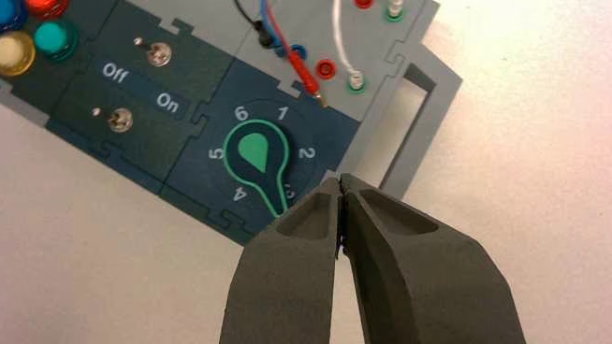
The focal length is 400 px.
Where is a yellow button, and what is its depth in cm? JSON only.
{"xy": [12, 51], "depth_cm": 28.1}
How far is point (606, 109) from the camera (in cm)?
33.8
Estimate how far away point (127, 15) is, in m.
0.285
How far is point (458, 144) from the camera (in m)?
0.344
